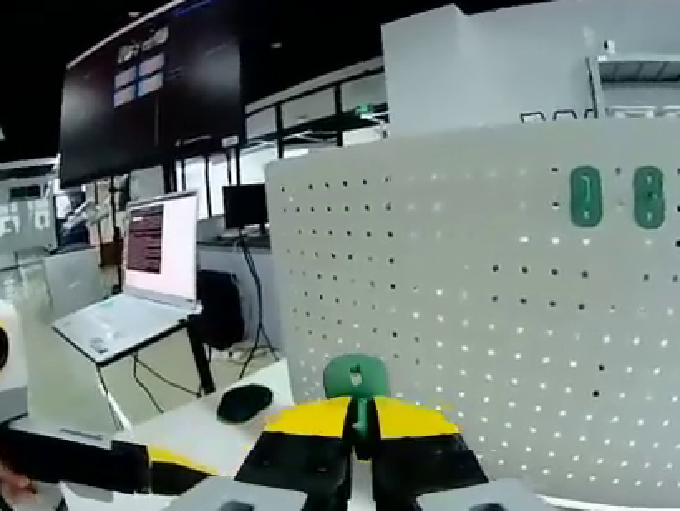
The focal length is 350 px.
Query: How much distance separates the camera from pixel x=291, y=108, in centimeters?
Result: It's about 440.9 cm away.
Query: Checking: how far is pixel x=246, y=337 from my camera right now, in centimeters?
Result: The camera is 258.8 cm from pixel x=246, y=337.
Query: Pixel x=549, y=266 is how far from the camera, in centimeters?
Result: It's about 23.8 cm away.
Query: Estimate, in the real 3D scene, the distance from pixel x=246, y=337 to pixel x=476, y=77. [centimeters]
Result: About 272.4 cm.
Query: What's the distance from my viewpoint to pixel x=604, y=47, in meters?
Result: Estimated at 1.381 m.
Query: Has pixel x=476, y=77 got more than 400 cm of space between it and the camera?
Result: No.
